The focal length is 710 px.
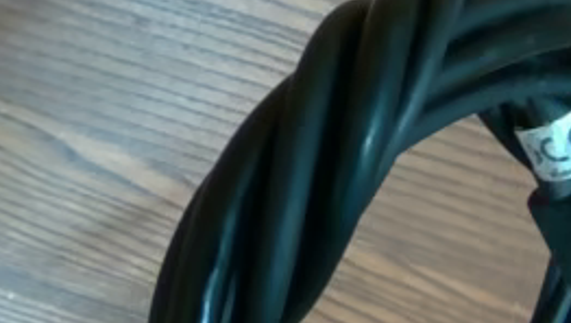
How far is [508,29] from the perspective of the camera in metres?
0.094

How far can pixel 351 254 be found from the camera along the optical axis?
390mm

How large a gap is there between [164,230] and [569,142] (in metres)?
0.261

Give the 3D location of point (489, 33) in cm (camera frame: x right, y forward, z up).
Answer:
(2.5, 9.2, 1.6)

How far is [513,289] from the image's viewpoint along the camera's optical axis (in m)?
0.439

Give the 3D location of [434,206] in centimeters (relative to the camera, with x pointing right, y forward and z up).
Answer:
(8.1, 40.5, -2.5)

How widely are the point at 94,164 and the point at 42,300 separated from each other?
0.230 ft

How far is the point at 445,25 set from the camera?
0.285 ft

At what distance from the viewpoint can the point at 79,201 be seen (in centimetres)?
32.7

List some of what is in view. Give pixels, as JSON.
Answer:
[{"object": "cables", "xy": [378, 62]}]

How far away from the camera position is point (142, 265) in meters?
0.344

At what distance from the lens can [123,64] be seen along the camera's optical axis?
1.060 ft

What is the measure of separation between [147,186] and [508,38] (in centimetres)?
26.4

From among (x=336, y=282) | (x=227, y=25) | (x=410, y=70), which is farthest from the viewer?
(x=336, y=282)

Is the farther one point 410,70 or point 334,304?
point 334,304

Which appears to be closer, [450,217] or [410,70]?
[410,70]

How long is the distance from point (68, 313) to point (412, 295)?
19.2cm

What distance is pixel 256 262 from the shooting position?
0.080m
